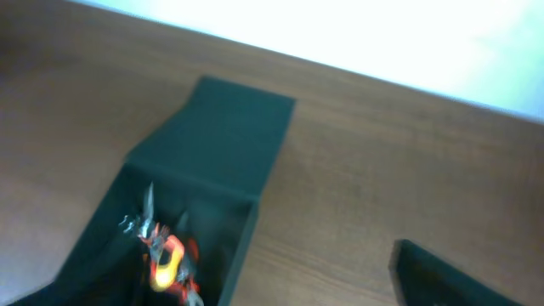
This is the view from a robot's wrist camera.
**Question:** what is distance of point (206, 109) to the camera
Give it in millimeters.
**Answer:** 527 millimeters

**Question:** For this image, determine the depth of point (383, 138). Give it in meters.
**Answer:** 0.513 meters

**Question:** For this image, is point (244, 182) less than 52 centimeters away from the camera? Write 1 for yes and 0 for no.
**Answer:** 1

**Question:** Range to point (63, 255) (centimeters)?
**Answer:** 40.0 centimeters

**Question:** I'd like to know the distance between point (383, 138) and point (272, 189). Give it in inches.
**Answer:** 9.1 inches

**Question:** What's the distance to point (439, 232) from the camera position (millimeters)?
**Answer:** 436 millimeters

